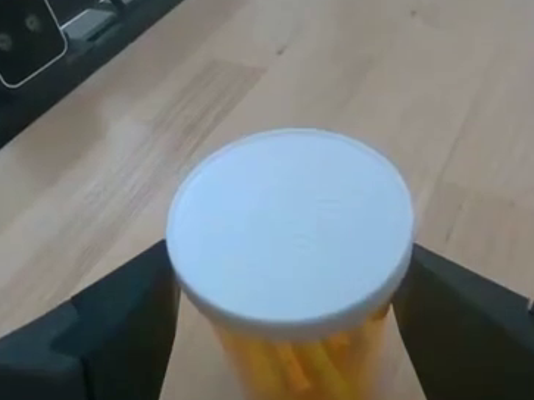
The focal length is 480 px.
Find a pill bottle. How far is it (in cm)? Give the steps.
Pixel: (290, 218)
Edge pixels: (167, 240), (388, 303)
Span in pixels = √((388 − 167)² + (303 − 240)²) = 230 px
Real span ≈ 4.0 cm
Depth = focal length × real span ÷ span in pixels = 480 × 4.0 ÷ 230 = 8.3 cm
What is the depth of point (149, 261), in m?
0.092
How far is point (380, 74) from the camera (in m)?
0.215
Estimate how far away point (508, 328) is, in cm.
6.6
